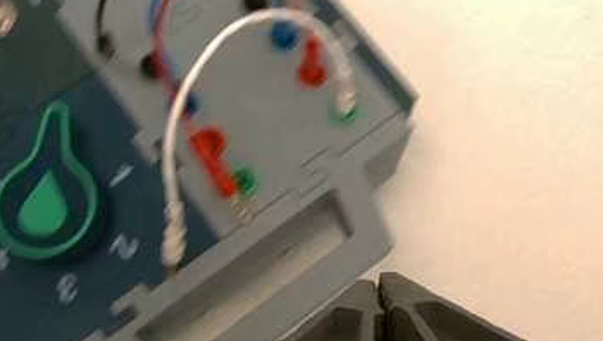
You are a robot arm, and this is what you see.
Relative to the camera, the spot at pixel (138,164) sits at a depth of 32.5 cm.
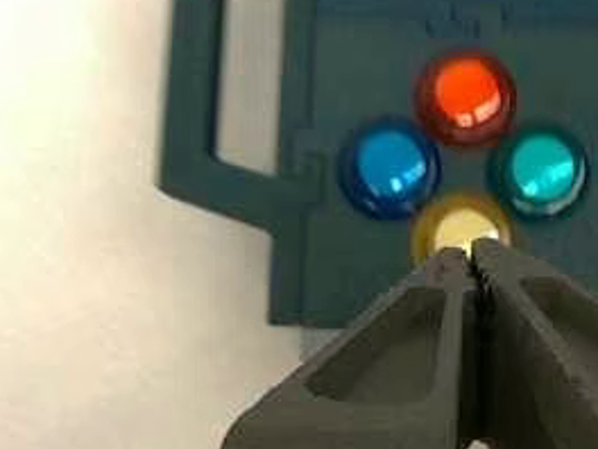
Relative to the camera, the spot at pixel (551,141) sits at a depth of 30.0 cm.
